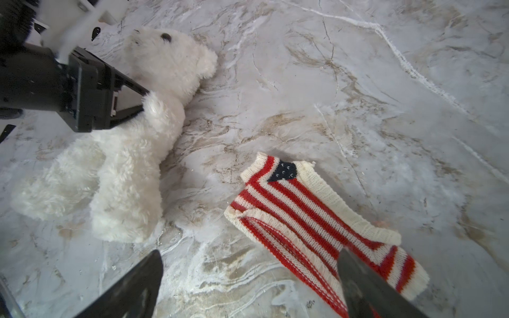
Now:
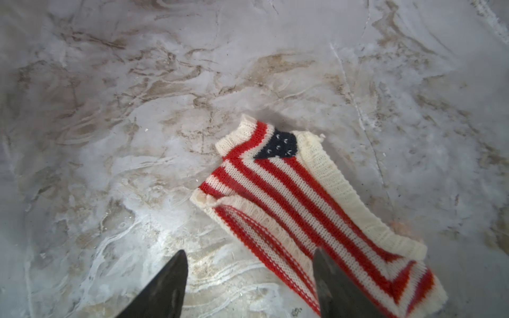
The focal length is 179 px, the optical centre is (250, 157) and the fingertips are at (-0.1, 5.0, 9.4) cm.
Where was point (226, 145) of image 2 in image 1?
[247, 173]
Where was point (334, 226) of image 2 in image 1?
[331, 227]
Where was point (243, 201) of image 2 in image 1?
[261, 213]
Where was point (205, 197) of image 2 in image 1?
[234, 211]
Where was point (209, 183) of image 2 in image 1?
[236, 201]
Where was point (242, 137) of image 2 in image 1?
[258, 166]
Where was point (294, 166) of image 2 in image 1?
[296, 185]
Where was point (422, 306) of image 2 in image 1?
[409, 287]
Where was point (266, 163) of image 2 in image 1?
[276, 184]
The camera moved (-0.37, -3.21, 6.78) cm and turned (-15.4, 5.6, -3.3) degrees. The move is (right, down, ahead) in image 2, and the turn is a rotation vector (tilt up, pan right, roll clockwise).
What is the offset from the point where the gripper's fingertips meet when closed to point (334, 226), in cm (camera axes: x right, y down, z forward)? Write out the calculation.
Same point in image 1: (331, 227)
Lens distortion: small
With the camera's turn undone = (331, 227) rotated by (15.4, -5.6, 3.3) degrees = (304, 178)
Shift in y = 178 - 226 = -48 px
Pixels from centre = 178 - 157 = 21 px
Depth = (focal length × move down - pixels from centre × move ahead) / shift = (179 × (-3.21) - 21 × 6.78) / (-48) = (-574.59 - 142.38) / (-48) = -716.97 / (-48) = 14.9 cm
Right of the camera ≈ 7.0 cm
Down from the camera ≈ 5.4 cm
From the fingertips = (right, down, depth) - fingertips = (7.0, 5.4, 14.9) - (-0.1, 5.0, 9.4) = (7.1, 0.4, 5.5) cm
Between the fingers? no
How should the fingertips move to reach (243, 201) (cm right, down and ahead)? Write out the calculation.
Same point in image 1: (261, 213)
Lens distortion: small
With the camera's turn undone = (261, 213) rotated by (15.4, -5.6, 3.3) degrees = (242, 163)
Shift in y = 163 - 201 = -38 px
Pixels from centre = 163 - 157 = 6 px
Depth = (focal length × move down - pixels from centre × move ahead) / shift = (179 × (-3.21) - 6 × 6.78) / (-38) = (-574.59 - 40.68) / (-38) = -615.27 / (-38) = 16.2 cm
Right of the camera ≈ -0.6 cm
Down from the camera ≈ 3.8 cm
From the fingertips = (right, down, depth) - fingertips = (-0.6, 3.8, 16.2) - (-0.1, 5.0, 9.4) = (-0.5, -1.2, 6.8) cm
Between the fingers? no
